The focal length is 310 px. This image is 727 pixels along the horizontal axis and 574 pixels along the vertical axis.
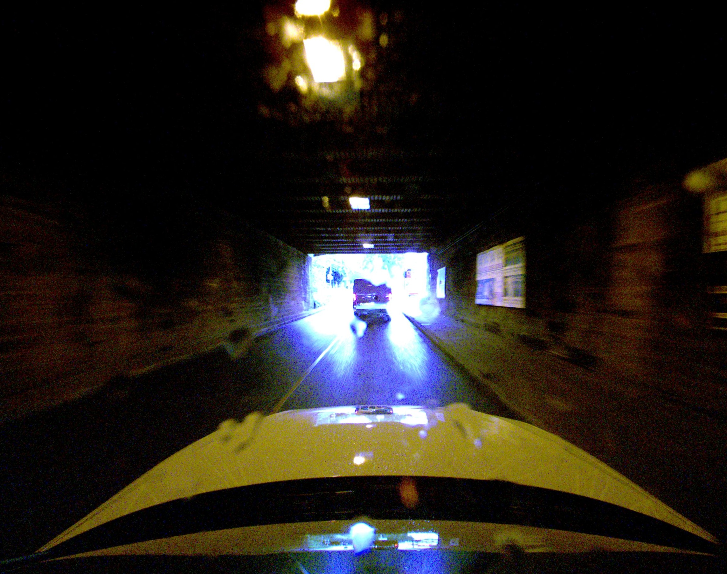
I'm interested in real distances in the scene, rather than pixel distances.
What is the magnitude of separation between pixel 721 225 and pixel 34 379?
886 centimetres

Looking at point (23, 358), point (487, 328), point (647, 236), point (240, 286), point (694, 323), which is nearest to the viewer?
point (694, 323)

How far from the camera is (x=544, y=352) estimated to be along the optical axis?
6391mm

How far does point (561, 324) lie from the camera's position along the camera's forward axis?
591 centimetres

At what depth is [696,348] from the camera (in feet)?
11.0

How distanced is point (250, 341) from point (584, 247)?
9.11 m

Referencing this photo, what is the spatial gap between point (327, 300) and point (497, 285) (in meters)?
20.9

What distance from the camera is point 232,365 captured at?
665cm

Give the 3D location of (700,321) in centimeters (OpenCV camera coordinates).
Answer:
(375, 38, 333)

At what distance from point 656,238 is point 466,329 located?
22.7ft

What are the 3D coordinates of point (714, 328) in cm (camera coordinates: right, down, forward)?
(370, 43, 315)

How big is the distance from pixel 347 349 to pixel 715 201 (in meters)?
6.95

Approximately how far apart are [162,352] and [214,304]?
2601mm

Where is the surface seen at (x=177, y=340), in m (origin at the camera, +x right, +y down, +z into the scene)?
(-4.63, 1.32, 7.84)

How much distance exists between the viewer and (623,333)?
14.5 ft

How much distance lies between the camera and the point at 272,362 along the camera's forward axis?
265 inches

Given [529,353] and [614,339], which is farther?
[529,353]

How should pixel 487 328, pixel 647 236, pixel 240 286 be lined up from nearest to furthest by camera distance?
pixel 647 236
pixel 487 328
pixel 240 286

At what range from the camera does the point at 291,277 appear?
1836 centimetres

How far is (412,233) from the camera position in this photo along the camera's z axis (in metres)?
15.4

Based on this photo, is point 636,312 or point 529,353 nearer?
point 636,312

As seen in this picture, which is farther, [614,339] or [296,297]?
[296,297]

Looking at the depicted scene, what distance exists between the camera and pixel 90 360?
545 centimetres
